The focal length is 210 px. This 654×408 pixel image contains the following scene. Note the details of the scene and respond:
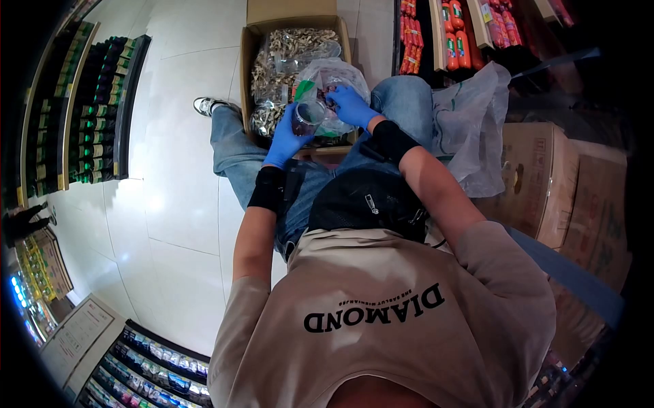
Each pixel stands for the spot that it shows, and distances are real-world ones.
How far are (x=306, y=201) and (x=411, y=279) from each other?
305 mm

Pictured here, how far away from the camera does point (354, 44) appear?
86.0 cm

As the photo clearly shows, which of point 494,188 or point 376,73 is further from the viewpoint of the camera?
point 376,73

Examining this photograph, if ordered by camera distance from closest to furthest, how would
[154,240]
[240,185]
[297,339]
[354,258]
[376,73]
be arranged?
[297,339] → [354,258] → [240,185] → [376,73] → [154,240]

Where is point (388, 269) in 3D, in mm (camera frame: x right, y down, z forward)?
(102, 96, 291)

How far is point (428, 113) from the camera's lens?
0.457 m

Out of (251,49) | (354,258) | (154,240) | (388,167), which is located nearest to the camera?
(354,258)

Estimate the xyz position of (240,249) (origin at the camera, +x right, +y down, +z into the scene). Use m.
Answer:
(-0.159, 0.090, 0.391)

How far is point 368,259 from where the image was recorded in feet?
1.071

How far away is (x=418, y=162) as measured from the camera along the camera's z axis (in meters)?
0.372

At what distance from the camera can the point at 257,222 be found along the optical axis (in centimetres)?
41.4

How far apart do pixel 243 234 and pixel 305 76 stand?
0.441 meters

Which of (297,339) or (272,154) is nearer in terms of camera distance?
(297,339)

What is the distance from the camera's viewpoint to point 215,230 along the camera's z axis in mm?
1080

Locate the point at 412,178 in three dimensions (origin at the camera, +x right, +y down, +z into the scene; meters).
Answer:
(0.183, -0.052, 0.386)

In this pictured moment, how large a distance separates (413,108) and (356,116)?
150 mm

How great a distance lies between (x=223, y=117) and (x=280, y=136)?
413 mm

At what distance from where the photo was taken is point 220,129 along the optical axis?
2.258 ft

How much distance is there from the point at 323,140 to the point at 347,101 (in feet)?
0.836

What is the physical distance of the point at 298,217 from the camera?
482 mm

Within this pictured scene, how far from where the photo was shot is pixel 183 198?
104.6 centimetres

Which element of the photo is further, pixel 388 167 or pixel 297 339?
pixel 388 167

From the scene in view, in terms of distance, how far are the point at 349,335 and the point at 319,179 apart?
14.47 inches
